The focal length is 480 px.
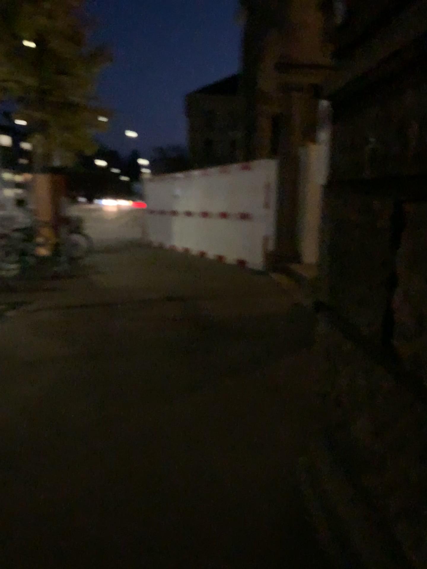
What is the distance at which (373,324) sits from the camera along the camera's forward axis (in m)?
1.53

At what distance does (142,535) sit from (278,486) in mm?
687

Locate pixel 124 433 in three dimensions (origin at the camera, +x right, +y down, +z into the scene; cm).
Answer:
(-52, 92, 284)

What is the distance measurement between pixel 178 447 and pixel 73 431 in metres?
0.67

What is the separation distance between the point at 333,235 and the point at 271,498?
1.24 metres

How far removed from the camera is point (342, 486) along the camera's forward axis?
183 cm

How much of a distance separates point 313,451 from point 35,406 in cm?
192

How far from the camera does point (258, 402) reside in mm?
3273

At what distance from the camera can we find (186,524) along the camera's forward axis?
6.69 feet

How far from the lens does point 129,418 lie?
120 inches

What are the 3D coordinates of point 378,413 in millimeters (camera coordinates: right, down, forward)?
(517, 423, 1501)

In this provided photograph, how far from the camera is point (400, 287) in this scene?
1.36 m

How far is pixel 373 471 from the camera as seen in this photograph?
1.53 meters

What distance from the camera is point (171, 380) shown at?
12.1ft

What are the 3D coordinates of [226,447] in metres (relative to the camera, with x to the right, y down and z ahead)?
(0.08, 0.94, 2.68)

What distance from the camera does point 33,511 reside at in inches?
84.3

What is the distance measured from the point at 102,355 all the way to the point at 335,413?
2755 mm
